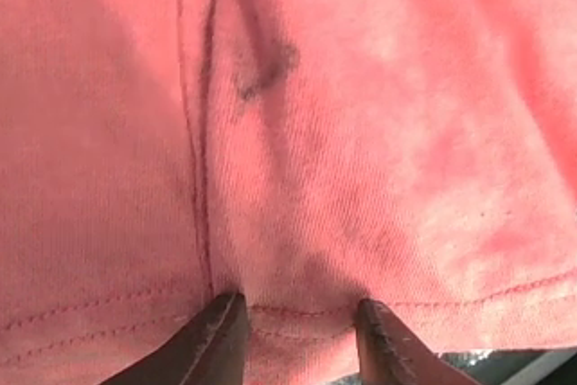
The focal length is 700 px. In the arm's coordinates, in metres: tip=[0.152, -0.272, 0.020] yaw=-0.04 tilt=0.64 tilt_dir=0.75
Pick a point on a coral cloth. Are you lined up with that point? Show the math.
Coral cloth: pixel (92, 62)
Where the gripper would land if lowered vertically: (295, 320)
Error right in the picture ≈ -0.034 m
Error up in the picture ≈ 0.056 m
Picture right, in the arm's axes = (cos(yaw), sin(yaw)) = (cos(-0.04), sin(-0.04)) = (0.999, -0.040)
Picture up, in the arm's axes = (-sin(yaw), cos(yaw)) = (0.040, 0.999)
Move = error right × picture right + error up × picture up = -0.034 × (0.999, -0.040) + 0.056 × (0.040, 0.999) = (-0.032, 0.057) m
New position = tip + move = (0.152, -0.272) + (-0.032, 0.057) = (0.120, -0.215) m
Distance to move = √((-0.032)² + 0.057²) = 0.065 m
Lined up (within 0.02 m)? 0.065 ≥ 0.02, so no
